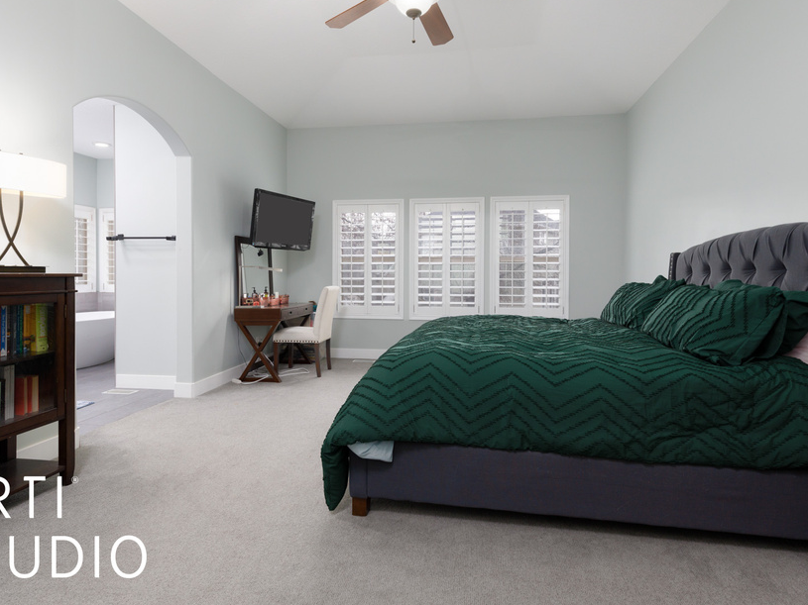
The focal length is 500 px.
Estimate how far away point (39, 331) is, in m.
2.236
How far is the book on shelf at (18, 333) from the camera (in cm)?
214.1
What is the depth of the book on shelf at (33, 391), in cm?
222.3
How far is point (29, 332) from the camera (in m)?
2.189
